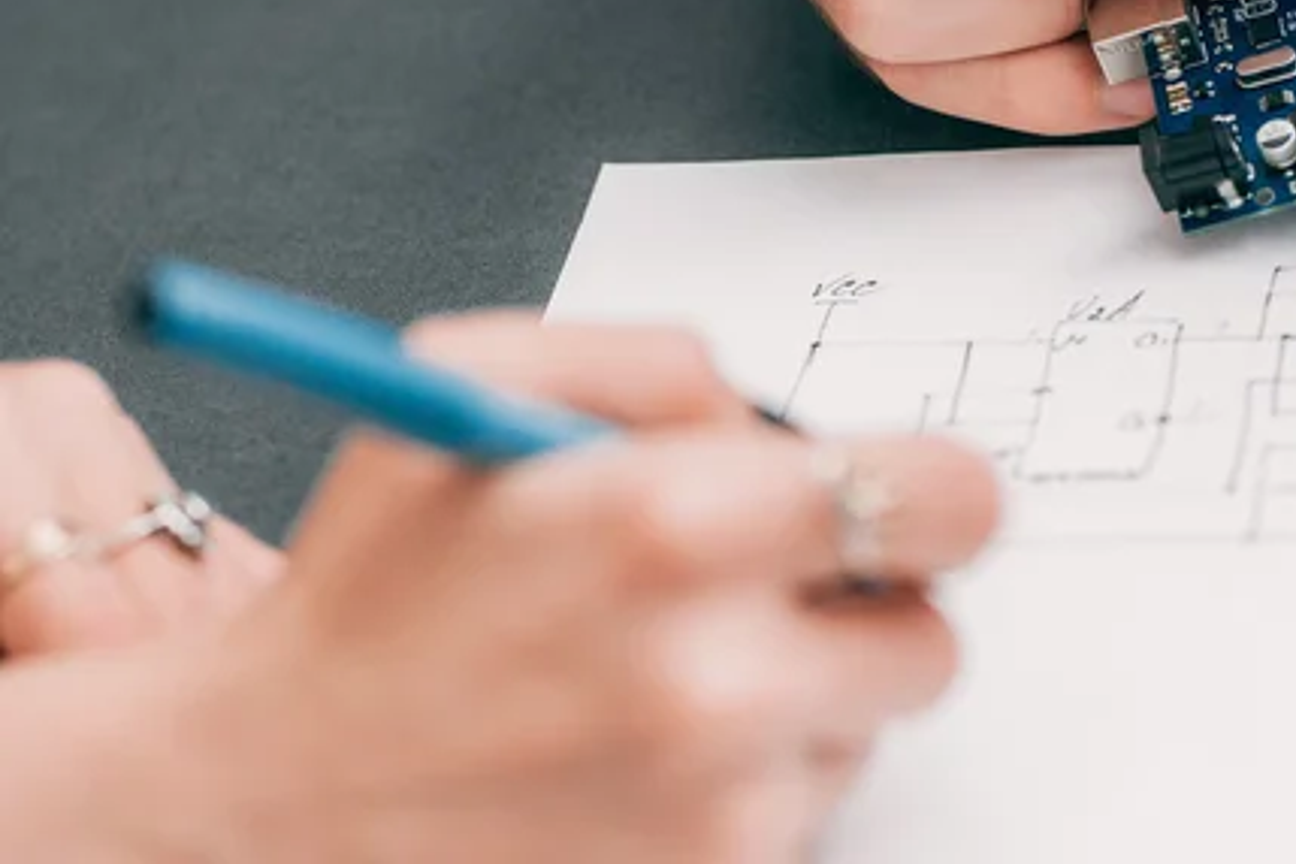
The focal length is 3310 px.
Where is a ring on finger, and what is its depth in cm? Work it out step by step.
Pixel: (856, 509)
Edges: (835, 445), (871, 581)
Size in the image = √((871 - 835)² + (581 - 445)²) = 141 px
True size ≈ 1.8 cm
Depth = focal length × true size / size in the image = 3310 × 1.8 / 141 = 42.3 cm
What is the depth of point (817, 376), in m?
0.560
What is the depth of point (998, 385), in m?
0.550
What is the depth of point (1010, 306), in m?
0.569
